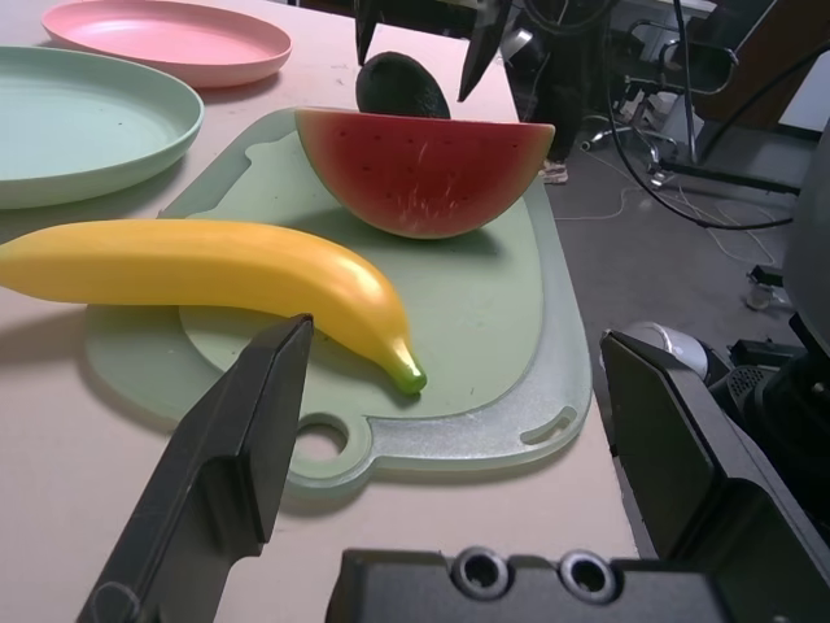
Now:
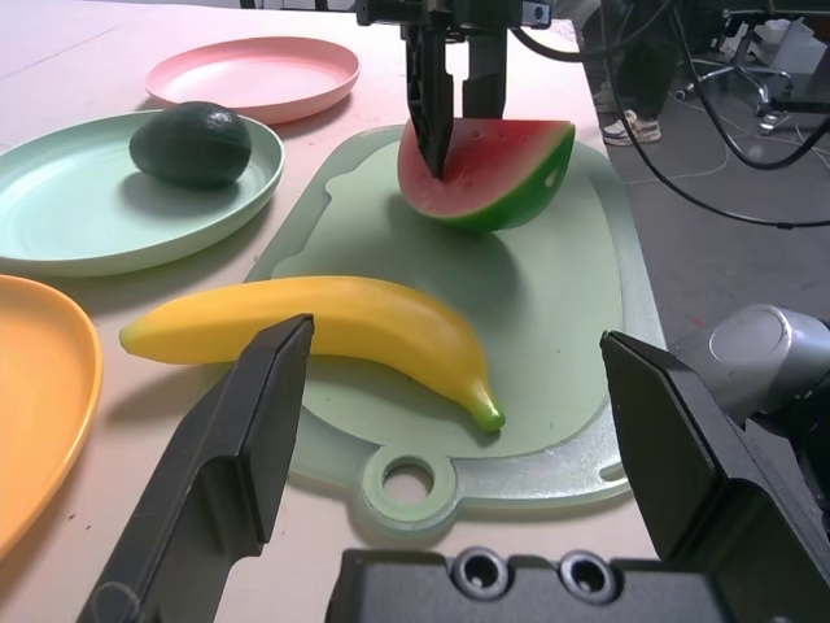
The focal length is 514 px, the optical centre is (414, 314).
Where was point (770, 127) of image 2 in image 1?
[659, 184]
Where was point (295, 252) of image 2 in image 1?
[207, 208]
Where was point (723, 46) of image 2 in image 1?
[622, 108]
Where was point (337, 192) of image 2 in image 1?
[258, 158]
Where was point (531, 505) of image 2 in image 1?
[449, 467]
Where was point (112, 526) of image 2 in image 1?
out of view
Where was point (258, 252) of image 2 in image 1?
[164, 206]
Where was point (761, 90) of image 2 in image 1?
[653, 151]
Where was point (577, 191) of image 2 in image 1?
hidden
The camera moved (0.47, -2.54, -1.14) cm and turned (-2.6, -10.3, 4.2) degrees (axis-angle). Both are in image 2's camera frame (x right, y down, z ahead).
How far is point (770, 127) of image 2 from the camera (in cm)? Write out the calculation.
In image 1: (659, 184)
Lens distortion: small
Corrected for the turn = (659, 184) rotated by (2.6, 10.3, -4.2) degrees = (776, 119)
Shift in y = 119 - 127 = -8 px, too small to triangulate
Depth ≈ 231.0 cm
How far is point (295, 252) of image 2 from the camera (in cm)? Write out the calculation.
In image 1: (207, 208)
Lens distortion: small
Corrected for the turn = (207, 208) rotated by (2.6, 10.3, -4.2) degrees = (299, 201)
Shift in y = 201 - 252 = -51 px
Pixels from centre = 201 - 314 = -113 px
Depth = (focal length · move down - pixels from centre · move ahead) / shift = (514 · (-2.54) - (-113) · (-1.14)) / (-51) = (-1305.56 - 128.82) / (-51) = -1434.38 / (-51) = 28.1 cm
